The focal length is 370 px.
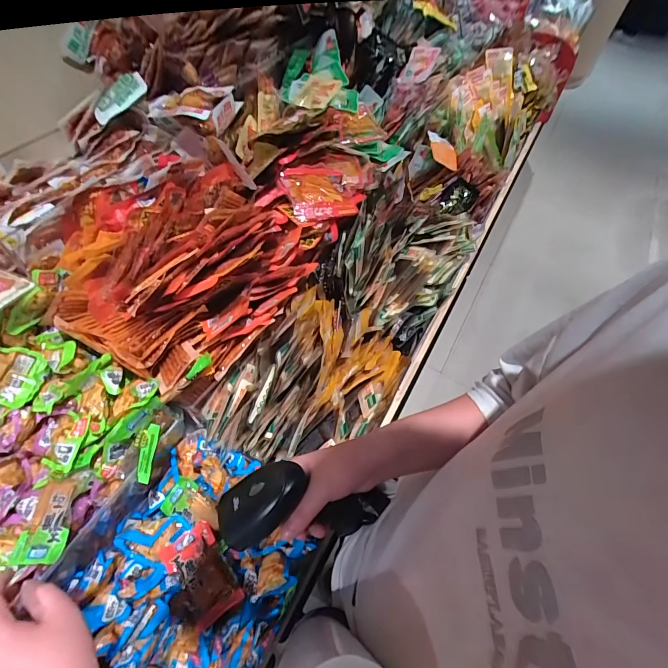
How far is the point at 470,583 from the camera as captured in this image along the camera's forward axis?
26.3 centimetres

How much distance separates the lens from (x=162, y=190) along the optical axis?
52.4cm

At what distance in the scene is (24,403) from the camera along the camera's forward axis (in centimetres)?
46.4

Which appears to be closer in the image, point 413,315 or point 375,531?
point 375,531

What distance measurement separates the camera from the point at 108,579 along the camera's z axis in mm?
481

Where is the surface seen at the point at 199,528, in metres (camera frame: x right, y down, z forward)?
(-0.182, 0.264, 0.506)

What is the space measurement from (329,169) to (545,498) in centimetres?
65.2

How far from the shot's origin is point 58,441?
43.6 centimetres

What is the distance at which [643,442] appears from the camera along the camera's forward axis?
201 mm

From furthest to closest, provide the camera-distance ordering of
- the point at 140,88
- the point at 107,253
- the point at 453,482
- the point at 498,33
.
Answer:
the point at 498,33, the point at 140,88, the point at 107,253, the point at 453,482

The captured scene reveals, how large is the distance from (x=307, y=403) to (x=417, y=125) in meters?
0.692

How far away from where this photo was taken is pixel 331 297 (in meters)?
0.724

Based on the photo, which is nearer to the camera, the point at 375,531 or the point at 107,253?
the point at 375,531

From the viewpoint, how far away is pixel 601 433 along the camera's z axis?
22.5cm

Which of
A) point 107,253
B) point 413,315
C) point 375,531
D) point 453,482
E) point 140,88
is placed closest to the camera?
point 453,482

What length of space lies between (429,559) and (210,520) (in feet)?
1.076

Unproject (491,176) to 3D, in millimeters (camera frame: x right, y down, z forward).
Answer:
(408, -410, 970)

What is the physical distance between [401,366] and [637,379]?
48.1 cm

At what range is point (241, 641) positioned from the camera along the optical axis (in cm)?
44.7

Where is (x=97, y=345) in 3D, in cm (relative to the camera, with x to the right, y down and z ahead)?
(-31.3, 1.6, 49.4)

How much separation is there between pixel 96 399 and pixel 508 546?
0.469m

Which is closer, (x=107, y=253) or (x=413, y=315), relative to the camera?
(x=107, y=253)

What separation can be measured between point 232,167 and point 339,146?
299mm
